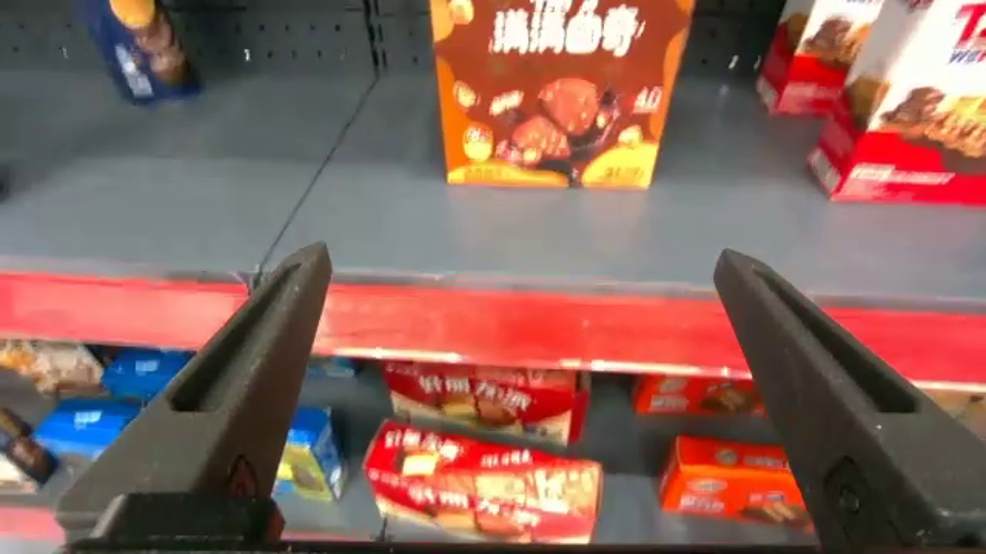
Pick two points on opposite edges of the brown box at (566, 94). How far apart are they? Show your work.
True size ≈ 13.5 cm
Endpoints: (439, 94), (670, 94)
Apparent size = 670 - 439 = 231 px
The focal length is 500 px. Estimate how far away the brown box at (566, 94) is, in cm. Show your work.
Distance = focal length × true size / apparent size = 500 × 13.5 / 231 = 29.2 cm
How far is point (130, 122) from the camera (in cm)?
43.3
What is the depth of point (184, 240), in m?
0.308
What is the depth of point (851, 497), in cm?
7.9
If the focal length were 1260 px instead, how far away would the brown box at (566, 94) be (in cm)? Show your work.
Distance = focal length × true size / apparent size = 1260 × 13.5 / 231 = 73.6 cm
